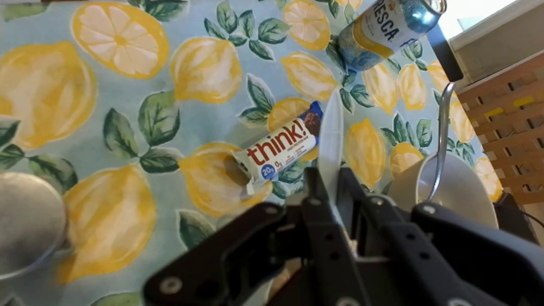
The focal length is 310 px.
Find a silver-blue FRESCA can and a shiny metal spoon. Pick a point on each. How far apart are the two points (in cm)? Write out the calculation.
Silver-blue FRESCA can: at (395, 21), depth ≈ 34.8 cm
Shiny metal spoon: at (448, 90), depth ≈ 34.1 cm
Offset across the image ≈ 9.6 cm
Depth offset = 34.8 - 34.1 = 0.7 cm
Distance = sqrt(offset across the image^2 + depth offset^2) = sqrt(9.6^2 + 0.7^2) = 9.6 cm
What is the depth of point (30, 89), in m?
0.229
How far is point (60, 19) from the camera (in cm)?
25.3
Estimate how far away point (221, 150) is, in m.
0.288
